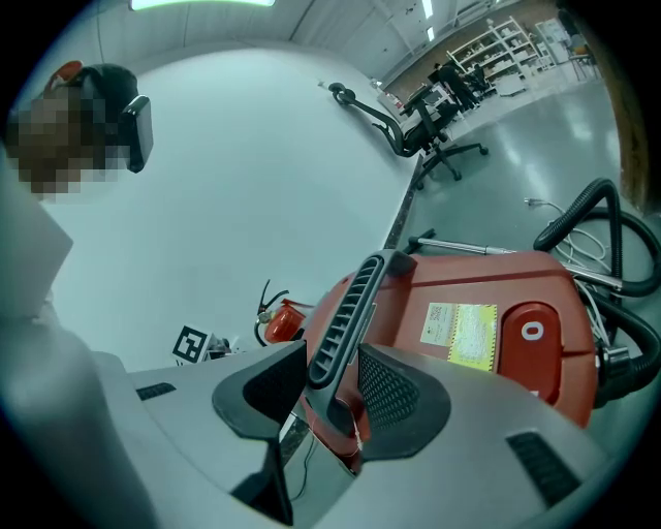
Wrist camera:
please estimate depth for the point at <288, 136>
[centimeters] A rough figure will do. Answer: 65cm or so.
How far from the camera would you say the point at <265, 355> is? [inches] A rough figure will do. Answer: It's about 3in away.
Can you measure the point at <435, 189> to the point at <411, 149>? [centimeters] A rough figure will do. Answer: Roughly 36cm.
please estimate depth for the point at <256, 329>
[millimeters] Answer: The depth is 426mm.
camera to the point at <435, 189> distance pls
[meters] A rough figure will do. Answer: The depth is 1.01m.
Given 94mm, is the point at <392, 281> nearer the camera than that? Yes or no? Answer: No.
